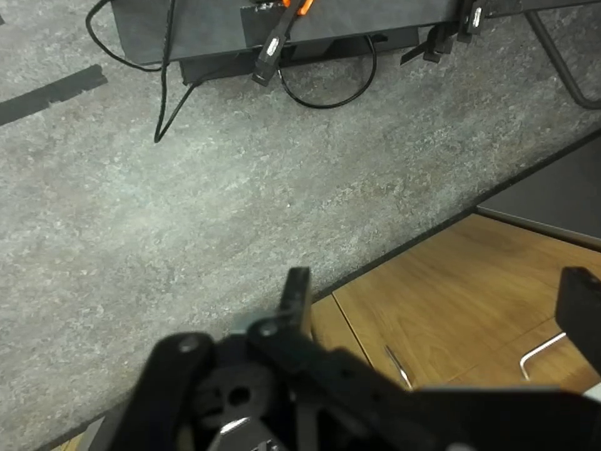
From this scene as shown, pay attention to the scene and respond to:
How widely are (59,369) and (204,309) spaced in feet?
1.437

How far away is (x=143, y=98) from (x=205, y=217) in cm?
34.6

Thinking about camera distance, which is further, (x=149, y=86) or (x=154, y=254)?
(x=154, y=254)

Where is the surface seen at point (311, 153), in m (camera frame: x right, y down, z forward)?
(0.032, -0.202, 1.295)

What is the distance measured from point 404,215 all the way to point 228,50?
3.036 ft

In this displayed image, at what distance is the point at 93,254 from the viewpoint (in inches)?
51.50

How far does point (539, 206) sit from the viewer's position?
1.029 m

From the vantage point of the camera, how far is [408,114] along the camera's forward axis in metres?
1.297

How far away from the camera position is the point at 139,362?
1383 millimetres

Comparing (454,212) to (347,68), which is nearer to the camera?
(347,68)

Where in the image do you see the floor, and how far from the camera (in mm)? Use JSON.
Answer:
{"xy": [146, 217], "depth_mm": 1298}

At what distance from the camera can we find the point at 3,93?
120.2 cm

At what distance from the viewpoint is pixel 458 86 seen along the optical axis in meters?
1.295

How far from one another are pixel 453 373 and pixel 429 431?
685 mm

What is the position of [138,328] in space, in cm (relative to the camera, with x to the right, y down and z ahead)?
(-45.9, 29.5, 136.2)

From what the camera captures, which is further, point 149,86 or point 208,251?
point 208,251

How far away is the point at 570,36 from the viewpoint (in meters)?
1.301

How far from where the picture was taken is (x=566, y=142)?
136.1 cm
